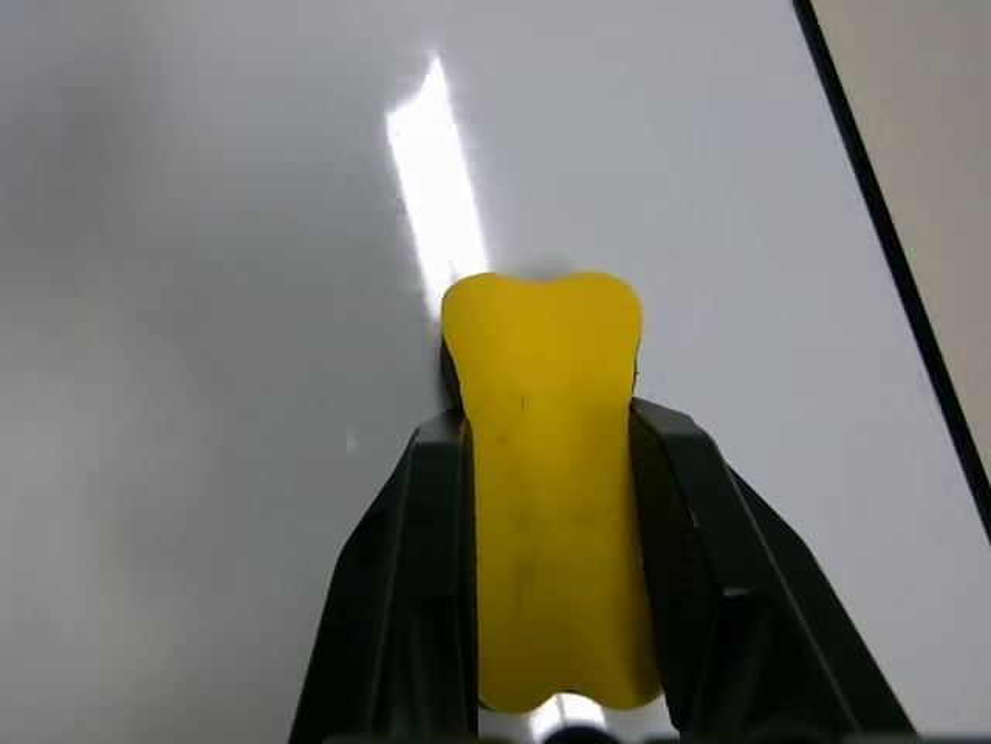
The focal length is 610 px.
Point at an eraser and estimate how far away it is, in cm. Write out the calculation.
Location: (548, 467)
Edges: (541, 281), (560, 692)
Apparent size = sqrt((560 - 541)^2 + (692 - 281)^2) = 411 px
True size: about 6.1 cm
Depth = focal length * true size / apparent size = 610 * 6.1 / 411 = 9.1 cm
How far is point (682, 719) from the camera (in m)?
0.074
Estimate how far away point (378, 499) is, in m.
0.075
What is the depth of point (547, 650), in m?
0.081
